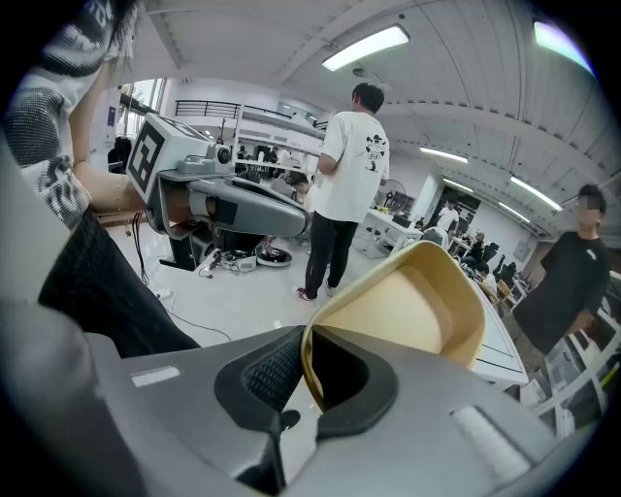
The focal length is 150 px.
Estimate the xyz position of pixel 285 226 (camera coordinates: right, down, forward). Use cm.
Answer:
(-2.2, -1.9, 12.2)

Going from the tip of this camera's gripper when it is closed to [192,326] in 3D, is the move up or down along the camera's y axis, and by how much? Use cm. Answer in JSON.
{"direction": "down", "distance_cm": 53.7}

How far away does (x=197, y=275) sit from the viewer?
1253mm

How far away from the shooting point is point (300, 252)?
2.048 meters

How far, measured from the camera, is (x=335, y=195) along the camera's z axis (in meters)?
0.847

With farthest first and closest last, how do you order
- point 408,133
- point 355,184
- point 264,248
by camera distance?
1. point 408,133
2. point 264,248
3. point 355,184

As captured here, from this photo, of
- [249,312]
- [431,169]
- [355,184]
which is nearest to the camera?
[355,184]

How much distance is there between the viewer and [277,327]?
1.066m

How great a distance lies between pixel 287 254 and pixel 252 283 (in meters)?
0.572

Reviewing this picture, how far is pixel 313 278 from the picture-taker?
116.8cm

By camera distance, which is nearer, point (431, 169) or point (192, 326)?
point (192, 326)

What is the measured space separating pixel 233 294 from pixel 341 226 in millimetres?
1098

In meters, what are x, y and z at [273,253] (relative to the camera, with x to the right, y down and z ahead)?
(-0.452, 0.053, 1.697)

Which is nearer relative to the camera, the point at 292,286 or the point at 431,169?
the point at 292,286

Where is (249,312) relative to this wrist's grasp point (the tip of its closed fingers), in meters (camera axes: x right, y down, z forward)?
(-0.506, 0.471, 1.009)

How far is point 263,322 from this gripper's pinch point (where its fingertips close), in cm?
116.2

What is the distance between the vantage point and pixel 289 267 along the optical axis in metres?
1.717

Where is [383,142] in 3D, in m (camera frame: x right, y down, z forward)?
(0.457, -0.677, 0.746)

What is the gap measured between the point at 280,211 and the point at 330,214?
0.823 metres

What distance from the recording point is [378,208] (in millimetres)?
2258

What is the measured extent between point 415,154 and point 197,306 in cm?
683.9

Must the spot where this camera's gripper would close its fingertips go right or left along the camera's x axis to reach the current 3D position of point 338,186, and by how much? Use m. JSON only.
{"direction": "right", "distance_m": 0.166}

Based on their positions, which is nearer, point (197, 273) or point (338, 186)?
point (338, 186)

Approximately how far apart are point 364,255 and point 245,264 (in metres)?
2.013

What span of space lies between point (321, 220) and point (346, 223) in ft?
0.690

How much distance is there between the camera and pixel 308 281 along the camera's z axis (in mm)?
1227

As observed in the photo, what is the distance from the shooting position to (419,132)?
2.586m
